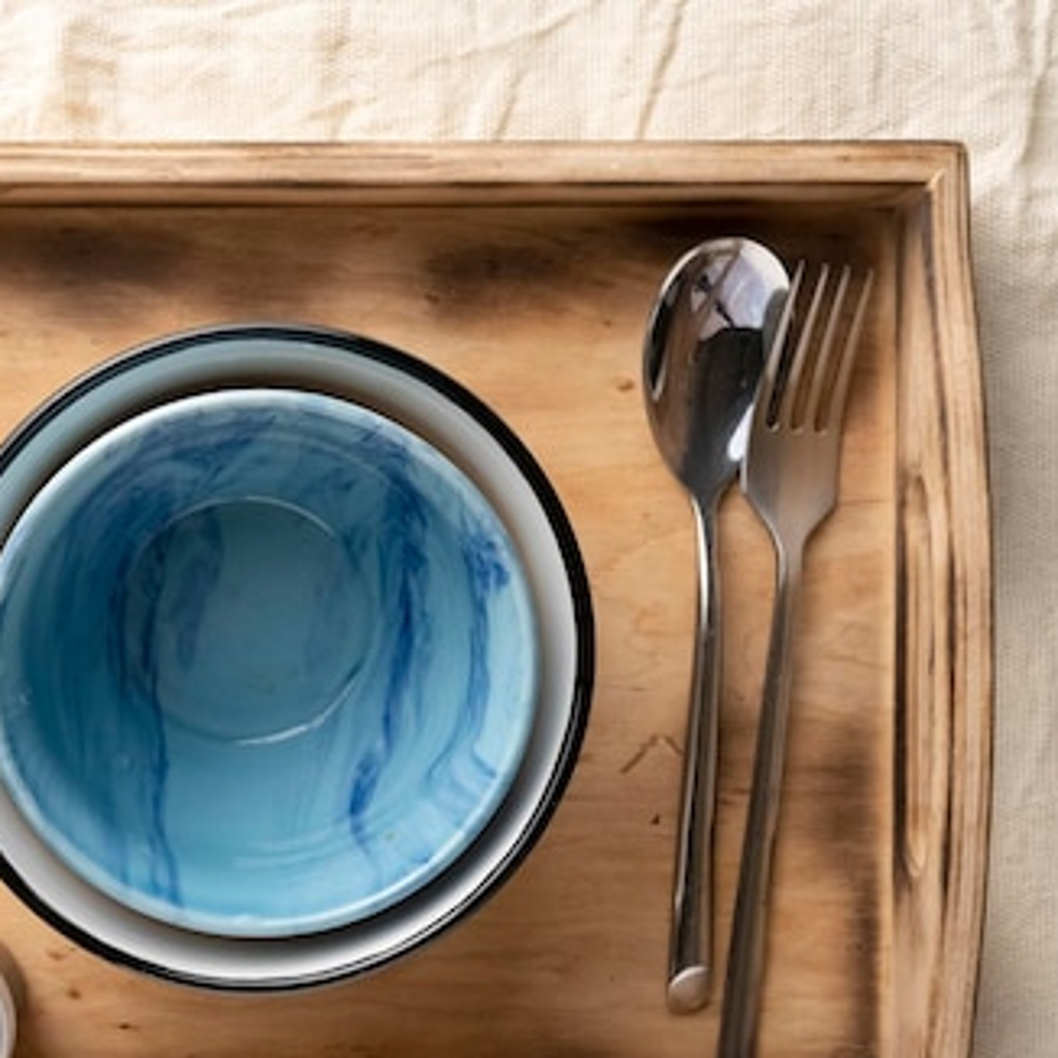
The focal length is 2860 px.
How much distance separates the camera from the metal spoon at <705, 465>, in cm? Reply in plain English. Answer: From where the picture was taken, the metal spoon at <705, 465> is about 68 centimeters away.
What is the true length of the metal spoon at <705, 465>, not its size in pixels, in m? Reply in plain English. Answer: The longest measurement of the metal spoon at <705, 465> is around 0.18 meters.
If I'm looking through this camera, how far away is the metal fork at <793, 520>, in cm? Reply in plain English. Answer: Measured from the camera, the metal fork at <793, 520> is 68 centimeters away.
